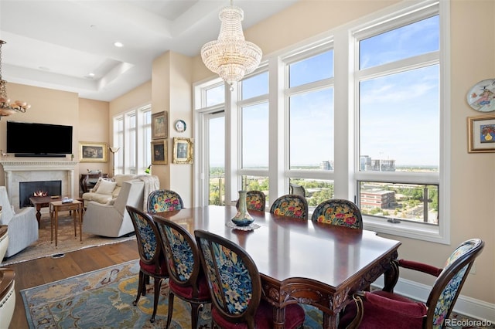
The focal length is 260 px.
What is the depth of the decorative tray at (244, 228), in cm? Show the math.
Edges: (225, 224), (260, 226)
Real size ≈ 29.8 cm
Size in the image = √((260 - 225)² + (226 - 224)²) = 35 px
Depth = focal length × real size / size in the image = 260 × 29.8 / 35 = 221.4 cm
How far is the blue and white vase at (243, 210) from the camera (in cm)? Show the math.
Edges: (238, 191), (247, 226)
Real size ≈ 31.2 cm
Size in the image = √((247 - 238)² + (226 - 191)²) = 36 px
Depth = focal length × real size / size in the image = 260 × 31.2 / 36 = 225.3 cm
